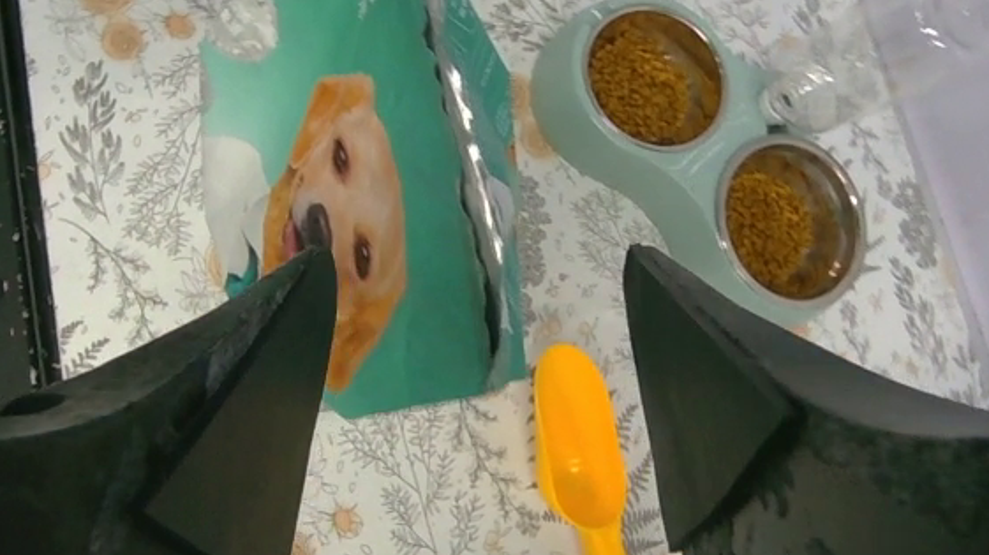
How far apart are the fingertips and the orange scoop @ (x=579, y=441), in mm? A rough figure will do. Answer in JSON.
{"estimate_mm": 398}
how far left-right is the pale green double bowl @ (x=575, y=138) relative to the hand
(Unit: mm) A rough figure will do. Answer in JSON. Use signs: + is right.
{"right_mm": 70}
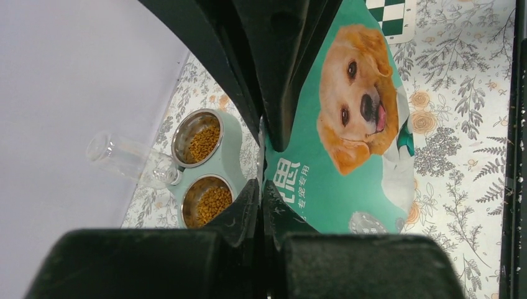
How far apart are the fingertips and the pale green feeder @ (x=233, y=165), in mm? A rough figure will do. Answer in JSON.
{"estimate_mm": 389}
